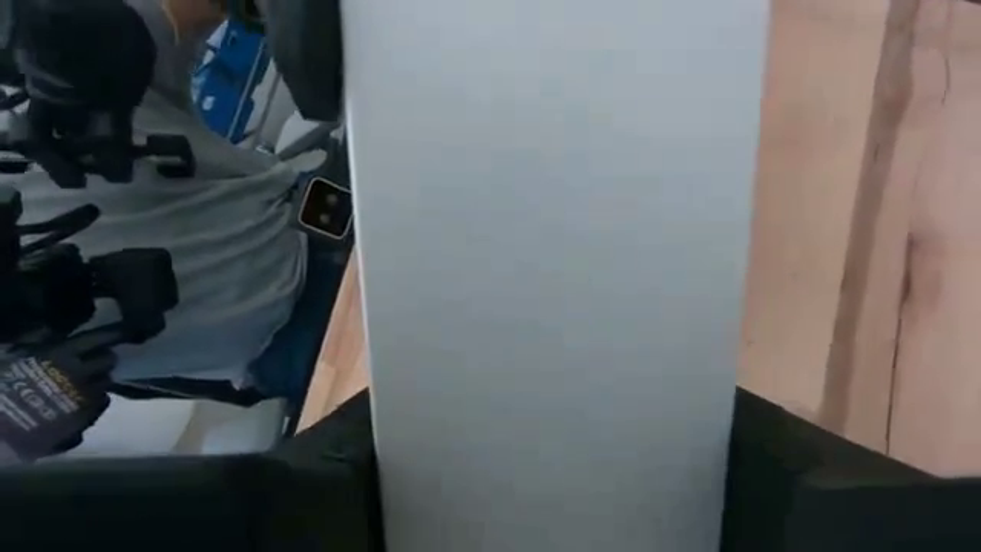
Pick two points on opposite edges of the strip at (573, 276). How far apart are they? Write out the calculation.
Actual size ~ 4.7 cm
Endpoints: (362, 276), (744, 276)
Apparent size = 744 - 362 = 382 px
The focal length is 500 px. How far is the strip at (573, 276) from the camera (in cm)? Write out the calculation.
Depth = focal length * actual size / apparent size = 500 * 4.7 / 382 = 6.2 cm
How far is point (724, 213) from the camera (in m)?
0.060
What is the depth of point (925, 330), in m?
0.157
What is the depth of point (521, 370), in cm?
6.4
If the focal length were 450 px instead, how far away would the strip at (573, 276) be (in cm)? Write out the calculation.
Depth = focal length * actual size / apparent size = 450 * 4.7 / 382 = 5.5 cm
